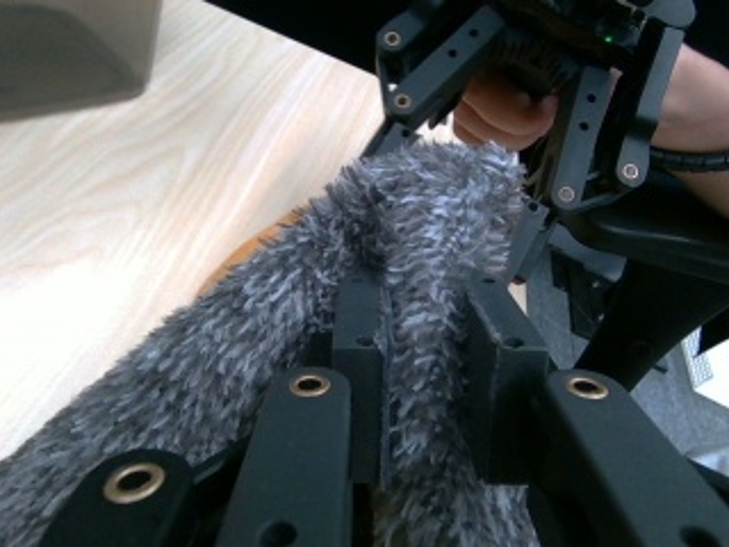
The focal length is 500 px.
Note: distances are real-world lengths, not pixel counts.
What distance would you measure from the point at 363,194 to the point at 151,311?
0.142 meters

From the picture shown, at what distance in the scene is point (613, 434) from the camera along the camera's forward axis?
0.200ft

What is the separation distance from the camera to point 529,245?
150 millimetres

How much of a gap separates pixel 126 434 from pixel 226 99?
12.41 inches

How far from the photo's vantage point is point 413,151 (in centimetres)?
14.3

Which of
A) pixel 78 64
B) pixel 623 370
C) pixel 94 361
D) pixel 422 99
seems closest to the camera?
pixel 422 99

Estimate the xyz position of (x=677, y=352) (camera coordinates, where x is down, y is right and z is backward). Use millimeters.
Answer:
(233, 926, -1437)

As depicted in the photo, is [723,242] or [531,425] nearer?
[531,425]

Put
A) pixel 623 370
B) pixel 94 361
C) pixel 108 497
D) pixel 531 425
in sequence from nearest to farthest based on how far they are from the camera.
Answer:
pixel 108 497 → pixel 531 425 → pixel 94 361 → pixel 623 370

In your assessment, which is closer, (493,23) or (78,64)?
(493,23)

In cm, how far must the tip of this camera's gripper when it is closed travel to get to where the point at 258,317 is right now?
3.5

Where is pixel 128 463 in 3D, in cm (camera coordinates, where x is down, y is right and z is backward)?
(2.3, -2.9, -6.0)

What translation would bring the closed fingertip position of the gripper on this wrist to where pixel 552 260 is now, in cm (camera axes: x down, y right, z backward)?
(-4.7, 58.6, -144.9)

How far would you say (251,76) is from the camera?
0.392m

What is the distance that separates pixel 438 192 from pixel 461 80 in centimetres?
6.7

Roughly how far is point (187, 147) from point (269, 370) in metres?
0.250

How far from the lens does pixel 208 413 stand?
9.4cm

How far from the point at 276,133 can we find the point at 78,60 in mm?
124

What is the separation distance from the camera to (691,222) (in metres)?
0.346

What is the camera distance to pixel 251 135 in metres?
0.339

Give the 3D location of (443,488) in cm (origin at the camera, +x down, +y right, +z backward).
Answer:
(3.6, 1.3, -8.2)

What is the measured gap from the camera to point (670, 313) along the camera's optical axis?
0.411 meters

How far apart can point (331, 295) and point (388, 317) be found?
2.2 centimetres

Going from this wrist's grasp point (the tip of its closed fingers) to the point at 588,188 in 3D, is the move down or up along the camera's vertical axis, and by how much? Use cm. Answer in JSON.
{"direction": "up", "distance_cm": 3.6}

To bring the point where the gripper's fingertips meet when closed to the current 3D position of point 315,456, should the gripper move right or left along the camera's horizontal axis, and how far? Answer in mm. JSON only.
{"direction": "left", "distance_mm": 17}

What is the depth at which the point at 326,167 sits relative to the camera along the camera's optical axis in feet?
1.131

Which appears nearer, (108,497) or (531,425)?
(108,497)
